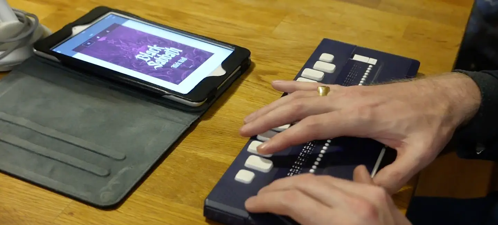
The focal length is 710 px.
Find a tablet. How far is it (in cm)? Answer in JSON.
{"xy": [145, 55], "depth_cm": 72.6}
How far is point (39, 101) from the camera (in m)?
0.680
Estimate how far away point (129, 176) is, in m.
0.611
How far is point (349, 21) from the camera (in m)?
0.847
